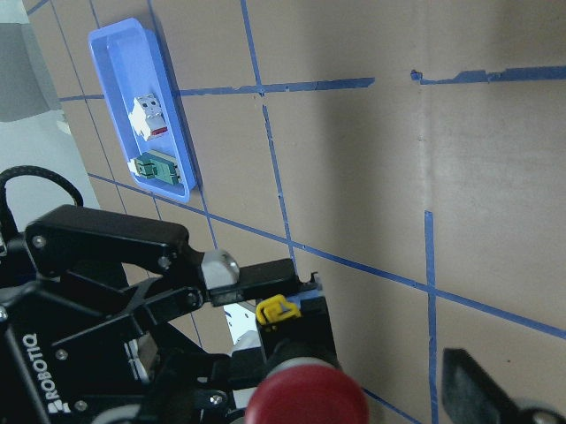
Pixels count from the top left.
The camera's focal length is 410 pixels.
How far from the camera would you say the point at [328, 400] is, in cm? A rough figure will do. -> 14 centimeters.
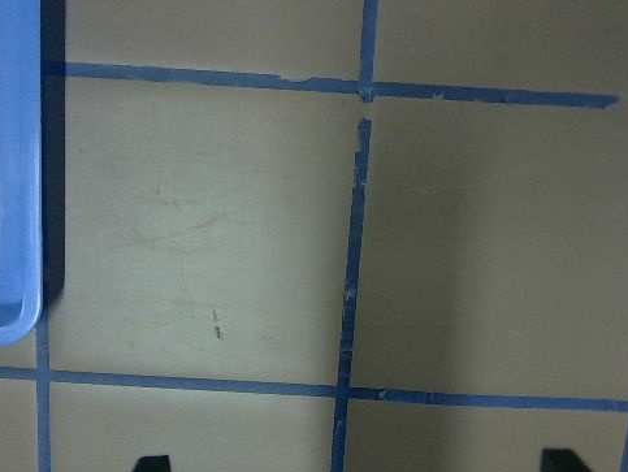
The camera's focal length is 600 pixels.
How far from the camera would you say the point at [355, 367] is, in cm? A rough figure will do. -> 48 centimeters.
